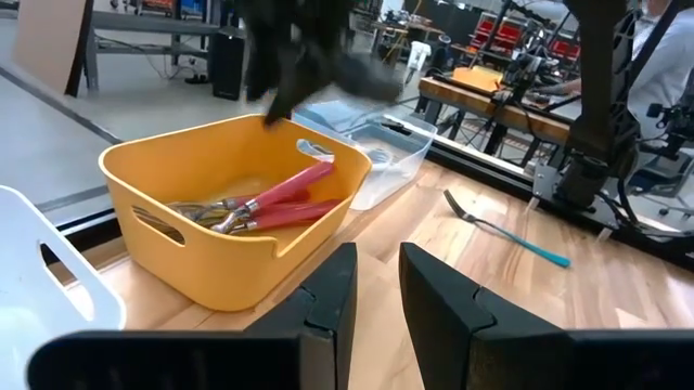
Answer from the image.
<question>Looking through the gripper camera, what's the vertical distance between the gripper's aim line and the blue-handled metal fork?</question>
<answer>A correction of 6.4 inches down.</answer>
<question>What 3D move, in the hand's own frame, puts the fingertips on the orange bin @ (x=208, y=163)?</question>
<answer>Go 5.7 inches to the left, 1.1 inches down and 8.9 inches forward.</answer>
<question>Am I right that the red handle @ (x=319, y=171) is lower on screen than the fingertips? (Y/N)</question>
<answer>N.</answer>
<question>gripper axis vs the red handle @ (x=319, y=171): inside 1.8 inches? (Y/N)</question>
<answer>N.</answer>
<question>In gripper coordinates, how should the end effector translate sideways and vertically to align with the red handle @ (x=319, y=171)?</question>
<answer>To line the gripper up with the red handle @ (x=319, y=171) in its own frame, it should move 1.7 inches to the left and 1.8 inches down.</answer>
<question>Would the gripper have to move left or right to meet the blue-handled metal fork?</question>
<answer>I'd say right.</answer>
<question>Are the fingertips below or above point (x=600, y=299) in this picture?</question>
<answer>In the picture, the fingertips are above point (x=600, y=299).</answer>
